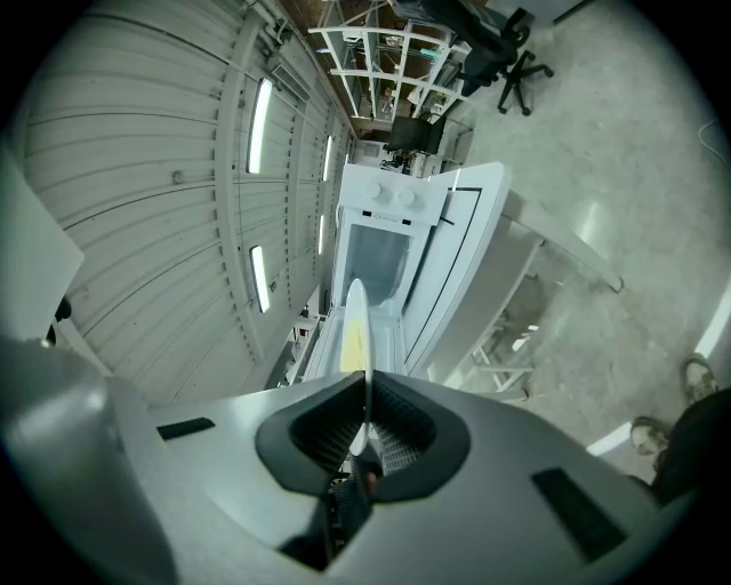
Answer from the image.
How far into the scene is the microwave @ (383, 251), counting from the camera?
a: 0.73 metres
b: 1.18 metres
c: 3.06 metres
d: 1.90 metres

a

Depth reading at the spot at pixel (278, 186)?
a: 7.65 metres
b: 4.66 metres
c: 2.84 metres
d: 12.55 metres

c

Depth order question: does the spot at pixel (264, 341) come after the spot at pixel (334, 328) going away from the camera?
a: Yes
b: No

a

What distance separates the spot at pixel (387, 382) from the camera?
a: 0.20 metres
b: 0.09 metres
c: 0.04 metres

b

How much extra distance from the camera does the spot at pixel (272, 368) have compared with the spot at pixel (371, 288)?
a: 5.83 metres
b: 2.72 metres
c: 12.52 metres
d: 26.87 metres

b

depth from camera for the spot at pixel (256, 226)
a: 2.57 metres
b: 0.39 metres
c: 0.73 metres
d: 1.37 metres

a

